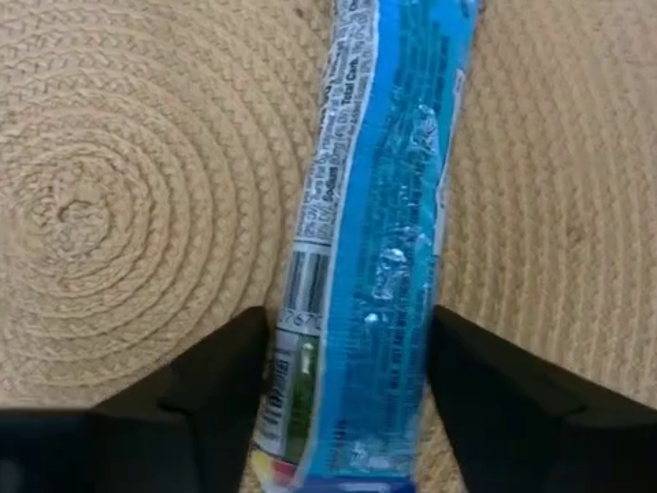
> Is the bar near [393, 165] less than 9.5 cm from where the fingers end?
yep
